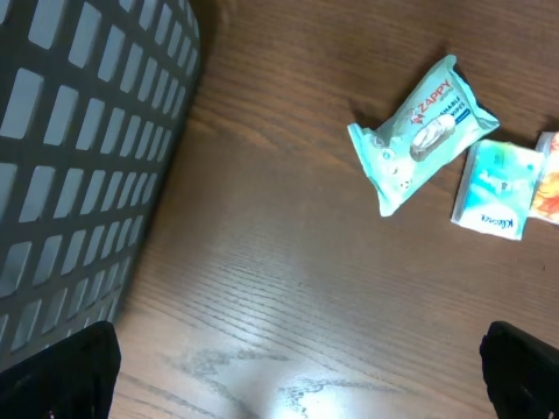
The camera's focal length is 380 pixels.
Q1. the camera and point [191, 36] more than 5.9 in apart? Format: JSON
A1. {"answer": true}

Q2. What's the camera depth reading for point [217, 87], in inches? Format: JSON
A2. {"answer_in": 13.8}

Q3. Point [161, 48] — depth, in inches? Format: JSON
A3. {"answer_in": 9.3}

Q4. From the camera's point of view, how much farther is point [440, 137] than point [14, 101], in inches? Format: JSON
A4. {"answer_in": 6.0}

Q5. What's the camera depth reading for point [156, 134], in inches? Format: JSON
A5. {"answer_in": 11.1}

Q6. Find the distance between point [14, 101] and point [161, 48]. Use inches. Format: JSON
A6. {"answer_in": 4.6}

